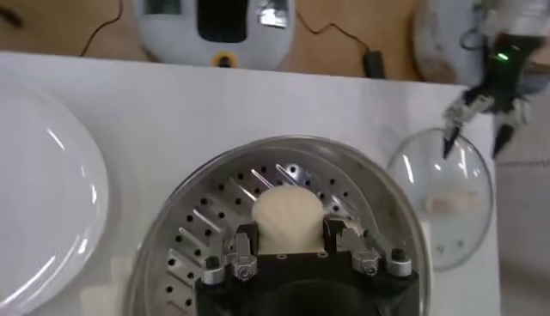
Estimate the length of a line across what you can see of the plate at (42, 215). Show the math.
Real size: about 25.9 cm
Edge pixels: (54, 98), (54, 295)
Size in pixels = 295 - 98 = 197 px
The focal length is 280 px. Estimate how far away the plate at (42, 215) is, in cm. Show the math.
Distance from the camera = focal length * real size / size in pixels = 280 * 25.9 / 197 = 36.8 cm
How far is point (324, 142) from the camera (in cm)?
26.6
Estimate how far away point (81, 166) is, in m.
0.382
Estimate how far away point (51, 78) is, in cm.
38.5
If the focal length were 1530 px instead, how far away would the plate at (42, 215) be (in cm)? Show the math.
Distance from the camera = focal length * real size / size in pixels = 1530 * 25.9 / 197 = 201.2 cm
